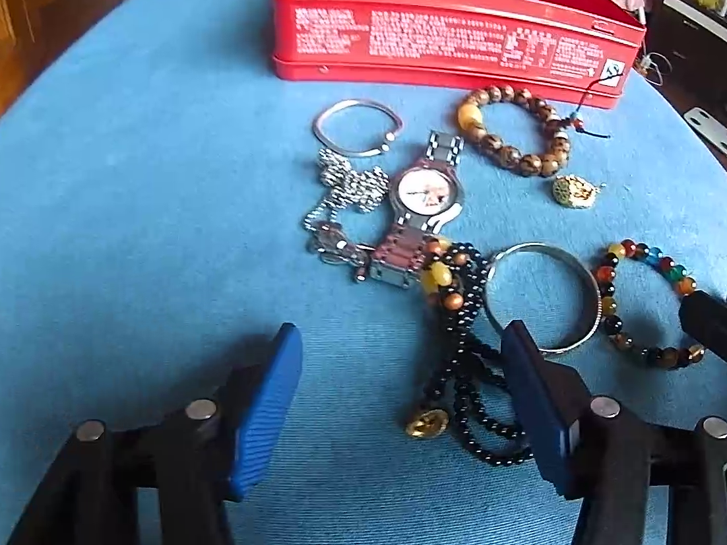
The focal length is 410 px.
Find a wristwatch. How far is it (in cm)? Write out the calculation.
Location: (425, 195)
Edge pixels: (389, 200), (453, 218)
Apparent span = √((453 − 389)² + (218 − 200)²) = 66 px
True span ≈ 2.6 cm
Depth = focal length × true span ÷ apparent span = 410 × 2.6 ÷ 66 = 16.2 cm
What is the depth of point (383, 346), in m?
0.13
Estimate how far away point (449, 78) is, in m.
0.24
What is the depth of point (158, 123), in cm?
19.4
